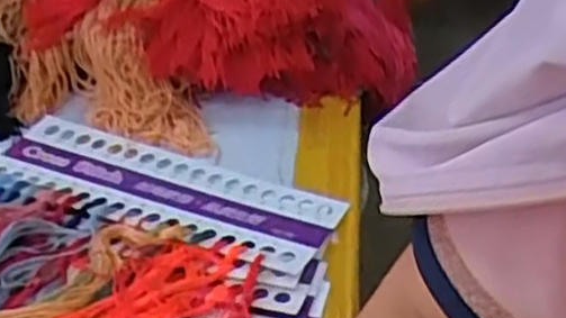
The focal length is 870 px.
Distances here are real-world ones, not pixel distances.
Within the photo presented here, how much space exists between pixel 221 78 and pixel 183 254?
7.33 inches

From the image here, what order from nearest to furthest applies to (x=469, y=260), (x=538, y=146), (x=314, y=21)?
(x=538, y=146) < (x=469, y=260) < (x=314, y=21)

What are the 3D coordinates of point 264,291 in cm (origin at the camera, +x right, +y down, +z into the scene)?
(-1.0, 7.7, 49.7)

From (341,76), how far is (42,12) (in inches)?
9.29

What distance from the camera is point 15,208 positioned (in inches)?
21.99

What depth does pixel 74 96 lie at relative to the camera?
0.682 m

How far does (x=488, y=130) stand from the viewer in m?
0.258

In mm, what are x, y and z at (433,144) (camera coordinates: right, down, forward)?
(50, -5, 286)

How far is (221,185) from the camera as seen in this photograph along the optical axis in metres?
0.582

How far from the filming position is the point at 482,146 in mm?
259

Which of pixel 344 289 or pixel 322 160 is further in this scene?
pixel 322 160

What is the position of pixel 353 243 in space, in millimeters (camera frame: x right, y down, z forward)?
(44, 52, 531)

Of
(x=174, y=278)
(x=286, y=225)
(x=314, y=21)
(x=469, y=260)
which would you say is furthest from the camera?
(x=314, y=21)

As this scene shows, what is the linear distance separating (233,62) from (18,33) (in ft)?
0.567

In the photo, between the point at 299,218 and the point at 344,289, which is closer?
the point at 344,289

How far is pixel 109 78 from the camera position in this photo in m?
0.661

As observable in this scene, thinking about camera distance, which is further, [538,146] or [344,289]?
[344,289]

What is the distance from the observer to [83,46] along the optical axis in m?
0.672

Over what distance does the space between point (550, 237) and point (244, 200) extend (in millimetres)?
330

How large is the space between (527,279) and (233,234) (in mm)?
284

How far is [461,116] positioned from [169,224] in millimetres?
300

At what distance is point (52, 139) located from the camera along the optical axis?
24.99 inches

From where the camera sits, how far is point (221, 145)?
2.049 feet
